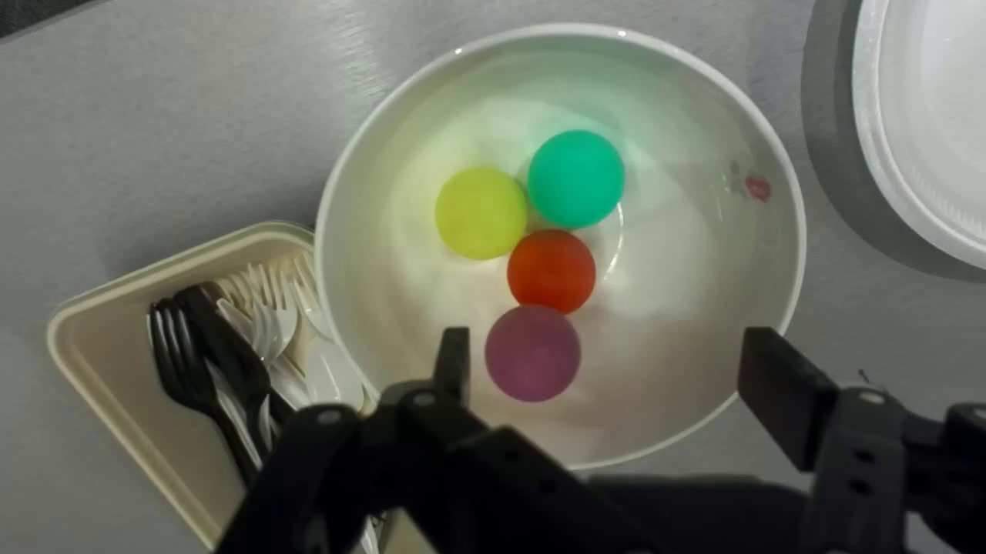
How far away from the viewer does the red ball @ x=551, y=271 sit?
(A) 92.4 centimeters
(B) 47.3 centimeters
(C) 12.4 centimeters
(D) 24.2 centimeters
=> (D) 24.2 centimeters
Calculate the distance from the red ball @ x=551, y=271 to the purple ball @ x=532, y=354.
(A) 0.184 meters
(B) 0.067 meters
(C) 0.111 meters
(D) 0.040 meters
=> (D) 0.040 meters
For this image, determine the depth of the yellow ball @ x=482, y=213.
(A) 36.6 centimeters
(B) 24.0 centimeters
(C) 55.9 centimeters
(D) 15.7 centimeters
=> (B) 24.0 centimeters
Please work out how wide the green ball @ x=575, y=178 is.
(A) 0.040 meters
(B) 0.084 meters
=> (A) 0.040 meters
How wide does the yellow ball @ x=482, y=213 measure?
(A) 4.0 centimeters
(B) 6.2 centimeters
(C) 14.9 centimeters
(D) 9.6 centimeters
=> (A) 4.0 centimeters
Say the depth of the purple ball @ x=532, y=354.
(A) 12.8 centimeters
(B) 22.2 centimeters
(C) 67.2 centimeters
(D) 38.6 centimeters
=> (B) 22.2 centimeters
